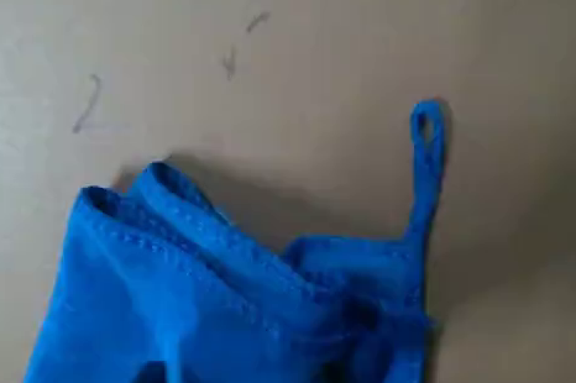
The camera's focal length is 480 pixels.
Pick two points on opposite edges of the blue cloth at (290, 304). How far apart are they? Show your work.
Actual size ~ 12.4 cm
Edge pixels: (56, 286), (425, 315)
Size in pixels = sqrt((425 - 56)**2 + (315 - 286)**2) = 370 px
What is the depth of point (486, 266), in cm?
16.7
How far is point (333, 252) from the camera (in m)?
0.16
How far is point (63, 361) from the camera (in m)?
0.17
